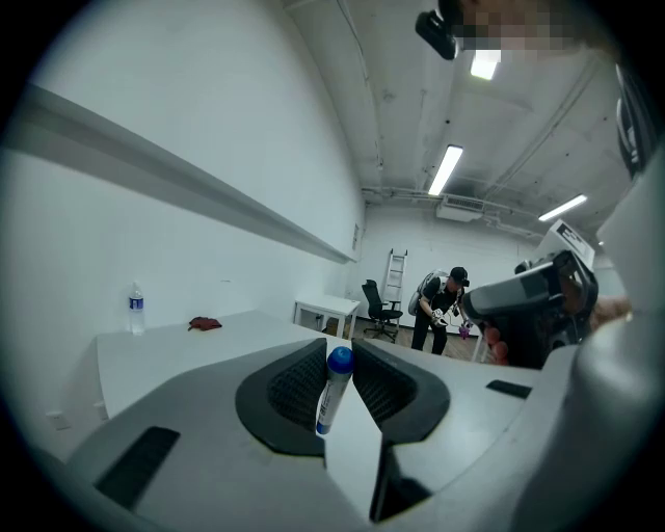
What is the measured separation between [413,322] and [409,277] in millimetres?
991

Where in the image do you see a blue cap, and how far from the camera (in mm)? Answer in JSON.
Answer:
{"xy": [340, 360], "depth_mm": 95}

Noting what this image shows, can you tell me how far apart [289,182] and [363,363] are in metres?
0.991

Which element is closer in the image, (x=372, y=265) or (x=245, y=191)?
(x=245, y=191)

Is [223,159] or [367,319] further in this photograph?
[367,319]

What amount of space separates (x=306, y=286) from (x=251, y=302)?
71.2 cm

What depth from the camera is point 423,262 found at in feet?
10.383

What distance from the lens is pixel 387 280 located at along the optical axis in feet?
10.903

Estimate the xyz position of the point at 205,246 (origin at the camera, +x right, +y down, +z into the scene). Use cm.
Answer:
(-56.8, -7.6, 57.8)

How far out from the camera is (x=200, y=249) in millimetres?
556

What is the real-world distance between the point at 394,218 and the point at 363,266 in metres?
1.329

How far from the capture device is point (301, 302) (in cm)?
149.2

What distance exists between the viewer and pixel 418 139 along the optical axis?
152.5 centimetres

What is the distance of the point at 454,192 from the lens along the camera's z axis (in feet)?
7.950

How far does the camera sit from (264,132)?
1.897ft

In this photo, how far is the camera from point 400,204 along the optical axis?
337.9 centimetres

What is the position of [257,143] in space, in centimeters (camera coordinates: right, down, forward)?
(-34.5, -54.3, 56.3)
